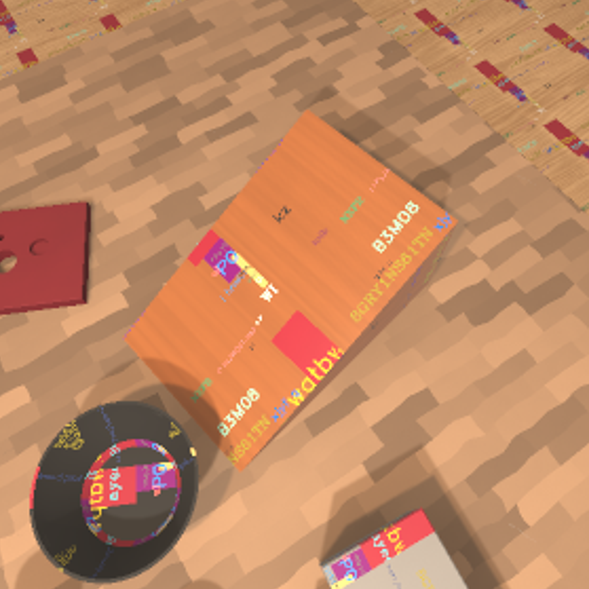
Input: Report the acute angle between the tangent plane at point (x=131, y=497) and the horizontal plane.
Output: 0 deg.
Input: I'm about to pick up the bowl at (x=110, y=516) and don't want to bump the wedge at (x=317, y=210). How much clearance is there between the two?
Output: 2.4 cm.
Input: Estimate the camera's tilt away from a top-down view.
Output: 24 deg.
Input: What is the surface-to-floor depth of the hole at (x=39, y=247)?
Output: 0.3 cm.
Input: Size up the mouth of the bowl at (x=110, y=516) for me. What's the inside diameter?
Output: 7.9 cm.
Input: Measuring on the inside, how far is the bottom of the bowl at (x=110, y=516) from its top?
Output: 3.4 cm.
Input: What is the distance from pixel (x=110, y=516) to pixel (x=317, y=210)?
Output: 20.2 cm.
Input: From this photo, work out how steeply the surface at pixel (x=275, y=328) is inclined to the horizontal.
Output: 25 deg.
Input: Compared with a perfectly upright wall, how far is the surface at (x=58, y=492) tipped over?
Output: 25 deg.
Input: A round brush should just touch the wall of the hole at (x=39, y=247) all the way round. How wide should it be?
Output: 1.3 cm.
